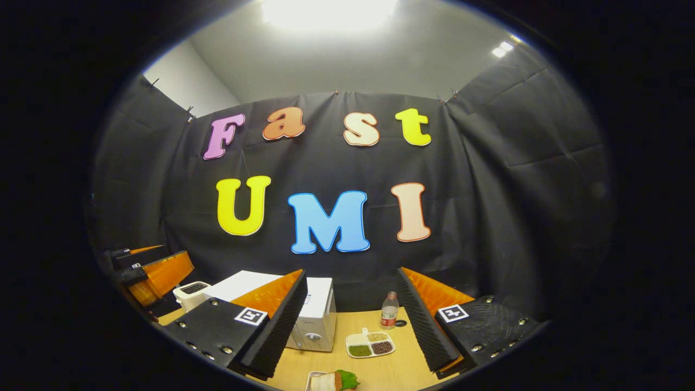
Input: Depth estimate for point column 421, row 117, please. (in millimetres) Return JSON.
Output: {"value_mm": 867}
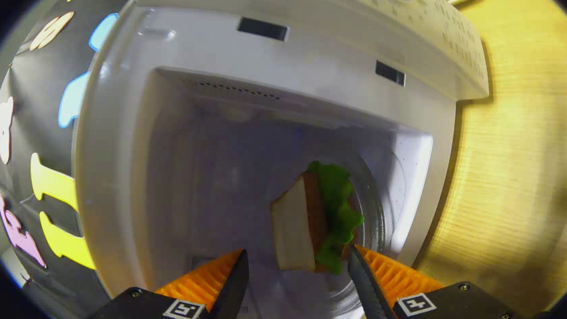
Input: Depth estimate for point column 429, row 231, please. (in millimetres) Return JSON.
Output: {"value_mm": 163}
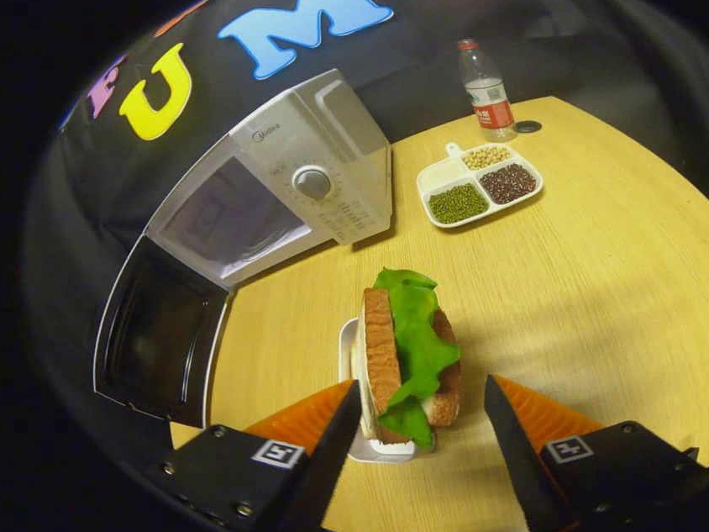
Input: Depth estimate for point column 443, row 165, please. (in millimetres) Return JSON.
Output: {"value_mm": 383}
